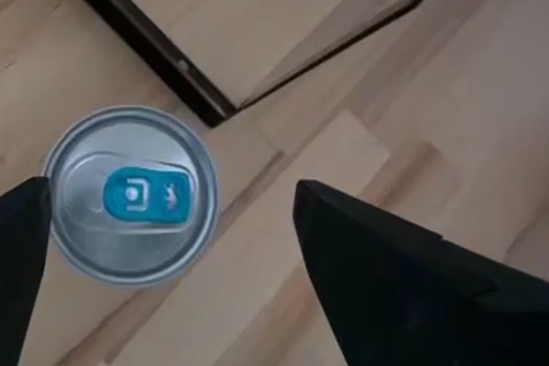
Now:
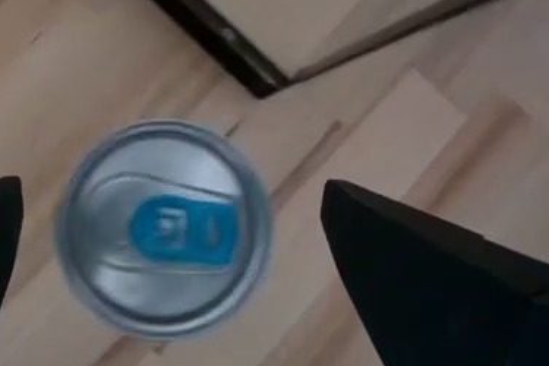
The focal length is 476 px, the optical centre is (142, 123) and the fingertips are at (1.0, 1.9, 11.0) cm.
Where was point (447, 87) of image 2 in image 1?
[374, 127]
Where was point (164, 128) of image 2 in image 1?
[129, 113]
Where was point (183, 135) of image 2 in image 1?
[146, 120]
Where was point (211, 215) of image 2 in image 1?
[170, 182]
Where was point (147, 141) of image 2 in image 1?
[115, 125]
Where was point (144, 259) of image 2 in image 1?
[115, 223]
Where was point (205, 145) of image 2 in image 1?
[164, 128]
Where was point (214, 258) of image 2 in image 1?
[174, 217]
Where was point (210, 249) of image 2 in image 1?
[170, 210]
